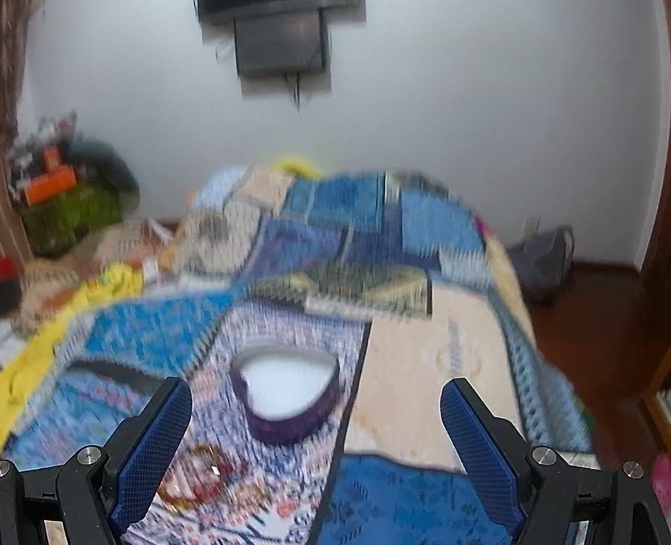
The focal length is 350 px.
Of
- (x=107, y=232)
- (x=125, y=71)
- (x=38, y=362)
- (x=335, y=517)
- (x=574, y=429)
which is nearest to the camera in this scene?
(x=335, y=517)

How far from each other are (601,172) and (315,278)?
5.944 feet

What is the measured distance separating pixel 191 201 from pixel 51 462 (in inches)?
30.59

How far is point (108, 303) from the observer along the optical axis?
616mm

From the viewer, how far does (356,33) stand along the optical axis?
128.7 cm

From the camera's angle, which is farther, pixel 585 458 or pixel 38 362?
pixel 38 362

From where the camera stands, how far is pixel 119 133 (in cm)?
156.7

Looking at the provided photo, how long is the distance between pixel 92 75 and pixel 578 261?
116.60 inches

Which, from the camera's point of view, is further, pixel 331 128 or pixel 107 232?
pixel 331 128

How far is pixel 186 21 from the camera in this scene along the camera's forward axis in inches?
50.34

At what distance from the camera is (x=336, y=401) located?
1.006 feet

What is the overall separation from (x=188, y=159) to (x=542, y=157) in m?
1.778

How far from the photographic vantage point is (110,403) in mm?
282

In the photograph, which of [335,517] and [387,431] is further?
[387,431]

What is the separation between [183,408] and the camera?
0.334ft

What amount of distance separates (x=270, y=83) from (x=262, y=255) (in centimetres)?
109.0

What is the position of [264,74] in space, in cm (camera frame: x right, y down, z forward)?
(-30.0, -88.9, 136.7)

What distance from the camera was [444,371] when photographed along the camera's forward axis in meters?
0.353

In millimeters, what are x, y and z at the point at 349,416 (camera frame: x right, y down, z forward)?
(14, 126, 291)

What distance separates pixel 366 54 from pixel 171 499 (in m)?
1.621

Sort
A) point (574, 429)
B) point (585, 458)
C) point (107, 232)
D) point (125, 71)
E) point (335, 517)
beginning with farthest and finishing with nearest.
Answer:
point (125, 71) > point (107, 232) > point (574, 429) > point (585, 458) > point (335, 517)

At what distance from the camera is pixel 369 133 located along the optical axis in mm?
1516

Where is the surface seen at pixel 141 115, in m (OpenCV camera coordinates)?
(-1.006, -0.849, 1.520)
